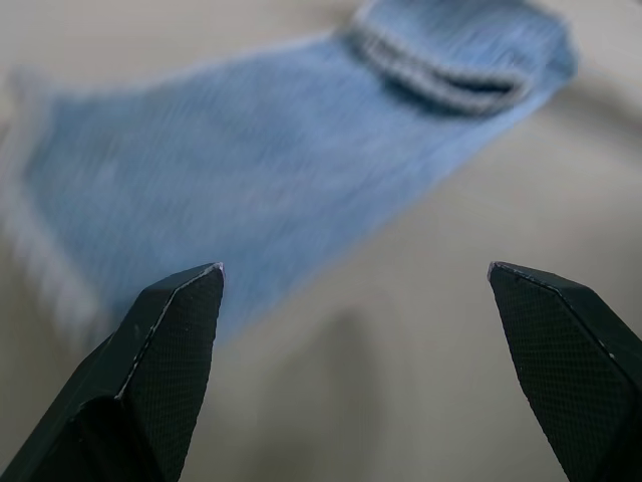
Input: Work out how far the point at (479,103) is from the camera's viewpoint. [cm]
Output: roughly 21 centimetres
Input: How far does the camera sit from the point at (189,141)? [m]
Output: roughly 0.15 metres
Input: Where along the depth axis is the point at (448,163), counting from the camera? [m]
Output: roughly 0.19 metres
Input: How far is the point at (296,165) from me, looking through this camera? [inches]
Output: roughly 6 inches
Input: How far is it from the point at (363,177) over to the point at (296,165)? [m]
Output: roughly 0.03 metres
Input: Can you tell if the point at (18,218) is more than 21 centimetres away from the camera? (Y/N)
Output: N
